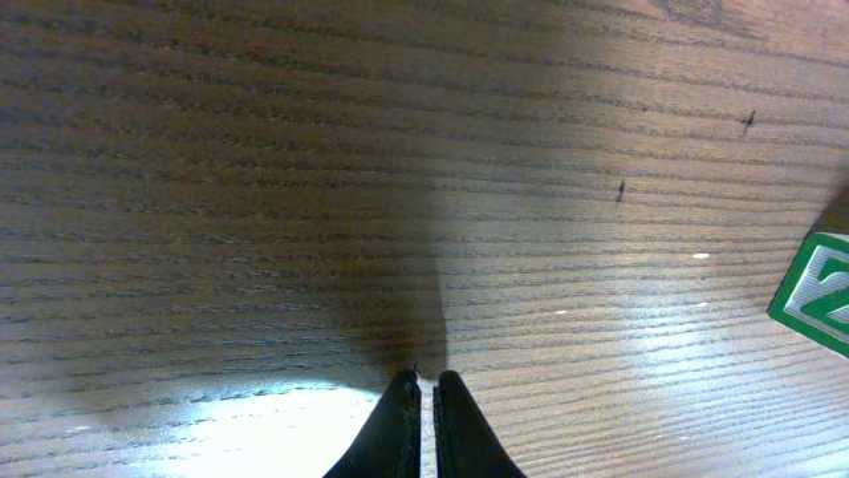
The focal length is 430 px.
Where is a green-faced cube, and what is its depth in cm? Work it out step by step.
Position in the image: (809, 307)
Edge pixels: (808, 237), (808, 336)
Size in pixels = 336 - 237 = 99 px
True size ~ 3.0 cm
Depth = focal length * true size / size in pixels = 430 * 3.0 / 99 = 13.0 cm
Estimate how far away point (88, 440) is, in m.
0.078
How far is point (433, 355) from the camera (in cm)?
9.8
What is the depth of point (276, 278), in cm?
7.8
